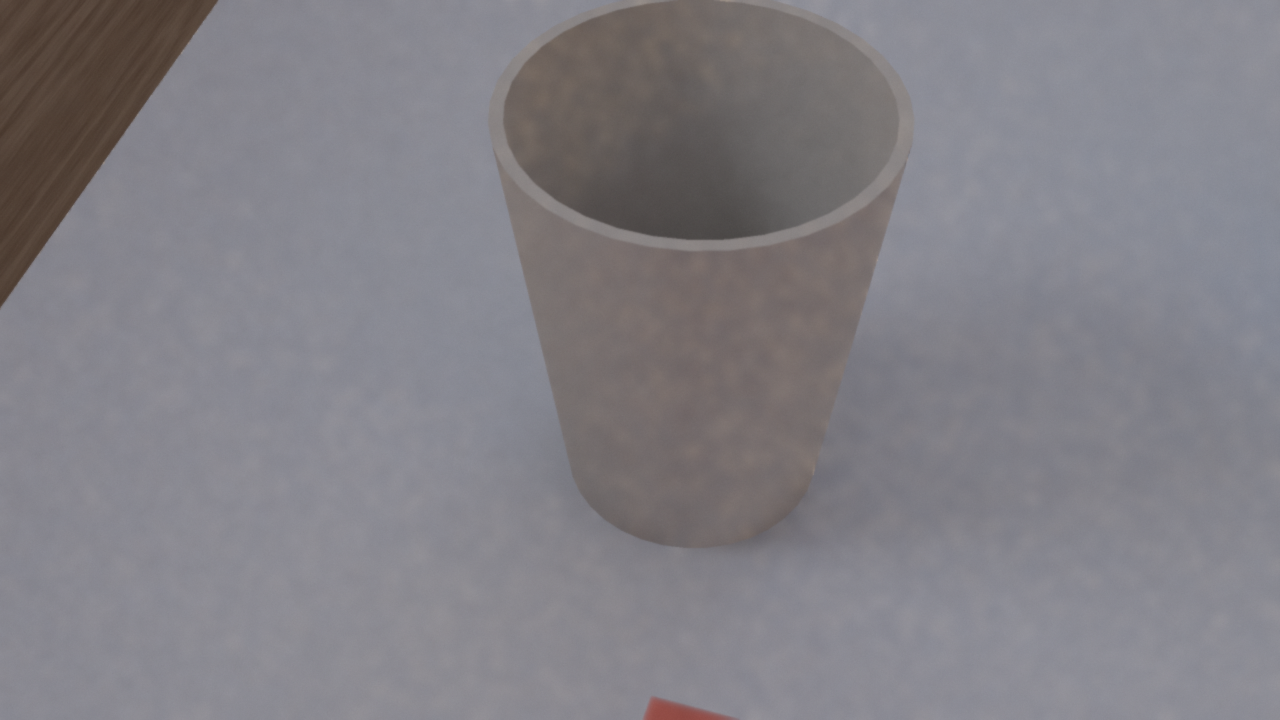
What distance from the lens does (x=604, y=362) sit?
0.348 meters

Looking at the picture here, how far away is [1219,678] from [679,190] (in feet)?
0.529

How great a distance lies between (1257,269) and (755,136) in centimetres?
16.0

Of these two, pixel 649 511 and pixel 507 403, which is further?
pixel 507 403

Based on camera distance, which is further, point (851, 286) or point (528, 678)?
point (528, 678)

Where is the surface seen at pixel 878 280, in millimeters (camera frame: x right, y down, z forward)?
(64, -21, 458)

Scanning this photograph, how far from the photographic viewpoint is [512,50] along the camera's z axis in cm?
53.4

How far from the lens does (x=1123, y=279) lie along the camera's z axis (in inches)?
18.03

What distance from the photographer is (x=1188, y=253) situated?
0.465 m

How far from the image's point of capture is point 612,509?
0.393 m

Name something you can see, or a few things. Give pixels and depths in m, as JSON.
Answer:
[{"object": "cup", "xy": [698, 327], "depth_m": 0.330}]

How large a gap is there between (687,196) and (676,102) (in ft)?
0.083

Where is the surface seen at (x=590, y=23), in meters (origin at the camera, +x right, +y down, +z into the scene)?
(-0.011, -0.072, 0.366)

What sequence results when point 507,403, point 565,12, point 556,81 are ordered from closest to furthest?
point 556,81 < point 507,403 < point 565,12

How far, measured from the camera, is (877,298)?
45.3 cm

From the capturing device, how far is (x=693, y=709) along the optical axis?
14.0 cm

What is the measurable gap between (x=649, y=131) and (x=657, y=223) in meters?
0.025

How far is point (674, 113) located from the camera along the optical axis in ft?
1.271
